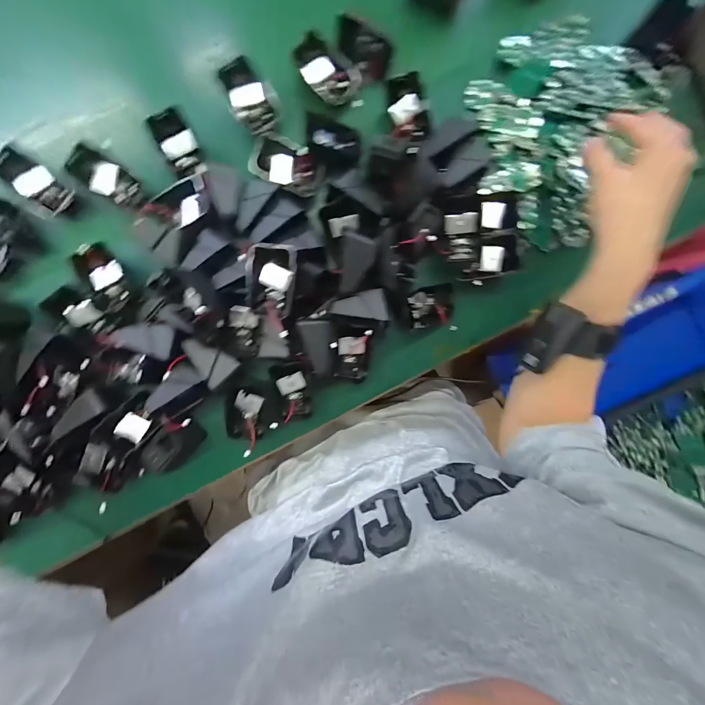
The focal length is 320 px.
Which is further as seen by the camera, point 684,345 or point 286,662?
point 684,345

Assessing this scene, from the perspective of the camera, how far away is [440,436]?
1.408 ft

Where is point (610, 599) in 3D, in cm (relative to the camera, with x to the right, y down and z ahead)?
(13.5, 12.9, 16.8)

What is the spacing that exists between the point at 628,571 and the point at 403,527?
0.460ft

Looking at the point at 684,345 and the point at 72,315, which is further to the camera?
the point at 684,345

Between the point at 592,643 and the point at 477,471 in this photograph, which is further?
the point at 477,471

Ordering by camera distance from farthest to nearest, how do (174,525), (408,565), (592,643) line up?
(174,525) → (408,565) → (592,643)

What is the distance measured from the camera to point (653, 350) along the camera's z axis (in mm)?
578

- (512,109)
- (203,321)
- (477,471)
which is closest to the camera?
(477,471)

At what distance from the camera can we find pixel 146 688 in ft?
0.640

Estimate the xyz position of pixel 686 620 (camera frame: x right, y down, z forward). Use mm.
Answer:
(157, 126, 151)

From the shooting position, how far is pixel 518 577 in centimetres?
19.0

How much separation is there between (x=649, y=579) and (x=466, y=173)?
35.5 centimetres

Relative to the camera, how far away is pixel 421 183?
0.349 metres

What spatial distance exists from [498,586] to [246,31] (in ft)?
2.783

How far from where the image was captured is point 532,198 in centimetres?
37.9

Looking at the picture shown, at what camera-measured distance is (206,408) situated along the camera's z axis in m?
0.372

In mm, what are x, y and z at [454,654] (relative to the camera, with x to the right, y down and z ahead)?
(51, 150, 160)

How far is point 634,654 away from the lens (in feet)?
0.483

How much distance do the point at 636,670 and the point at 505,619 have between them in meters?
0.053

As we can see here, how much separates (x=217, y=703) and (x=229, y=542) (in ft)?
0.550

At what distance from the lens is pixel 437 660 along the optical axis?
158mm

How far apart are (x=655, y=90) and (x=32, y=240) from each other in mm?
749
